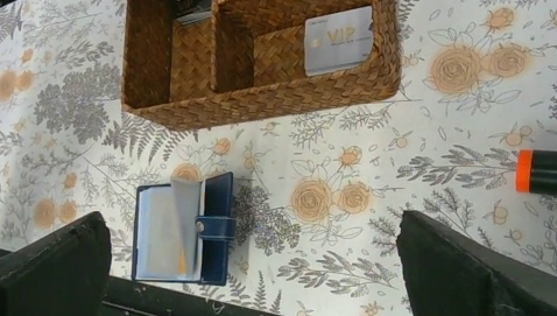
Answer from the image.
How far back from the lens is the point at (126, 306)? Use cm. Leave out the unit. 54.5
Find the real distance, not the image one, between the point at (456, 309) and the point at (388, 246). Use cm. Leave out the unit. 33.5
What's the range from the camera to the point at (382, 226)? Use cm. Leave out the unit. 44.2
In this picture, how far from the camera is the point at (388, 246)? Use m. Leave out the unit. 0.436
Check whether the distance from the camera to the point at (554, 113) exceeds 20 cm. Yep
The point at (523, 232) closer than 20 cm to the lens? Nope
